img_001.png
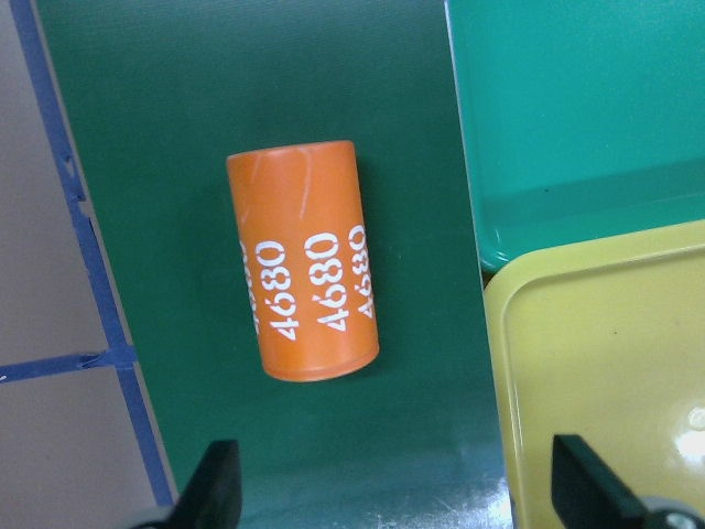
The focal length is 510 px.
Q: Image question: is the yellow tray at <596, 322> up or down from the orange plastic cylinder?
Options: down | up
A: down
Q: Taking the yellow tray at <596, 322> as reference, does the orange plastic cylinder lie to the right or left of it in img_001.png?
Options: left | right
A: left
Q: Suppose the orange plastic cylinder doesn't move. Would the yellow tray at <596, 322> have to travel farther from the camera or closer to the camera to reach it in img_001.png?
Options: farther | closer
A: closer
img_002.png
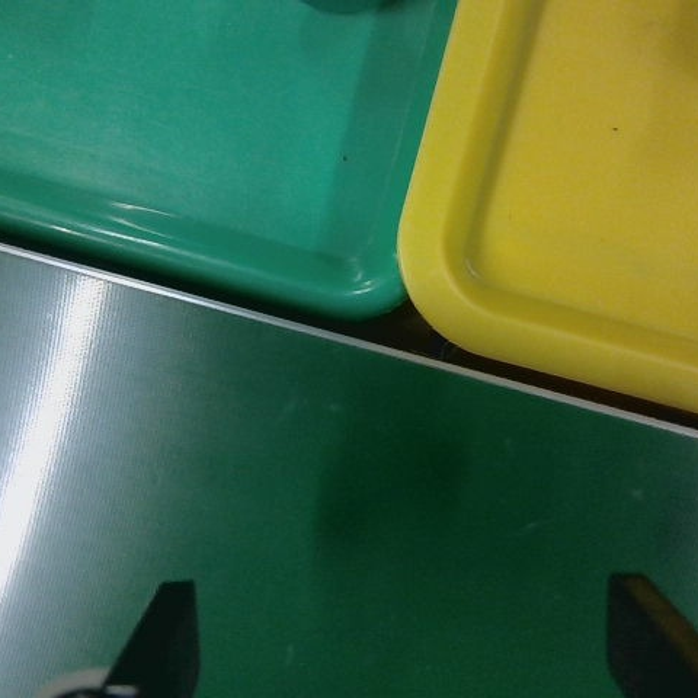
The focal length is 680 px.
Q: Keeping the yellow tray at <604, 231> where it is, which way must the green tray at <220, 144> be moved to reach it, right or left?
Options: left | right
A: right
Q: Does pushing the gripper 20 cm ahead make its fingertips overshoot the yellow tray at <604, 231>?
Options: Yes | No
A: Yes
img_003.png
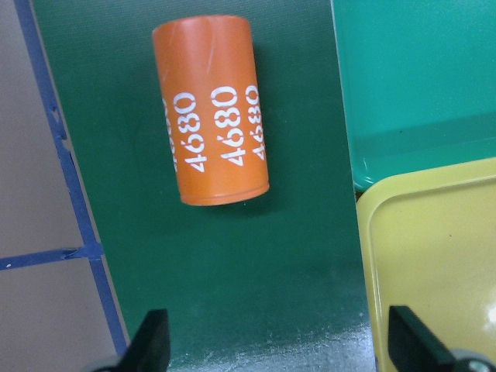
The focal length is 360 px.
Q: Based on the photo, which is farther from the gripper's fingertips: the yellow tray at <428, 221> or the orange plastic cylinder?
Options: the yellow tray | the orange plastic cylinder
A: the yellow tray
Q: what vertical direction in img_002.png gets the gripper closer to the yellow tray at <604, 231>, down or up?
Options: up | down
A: up
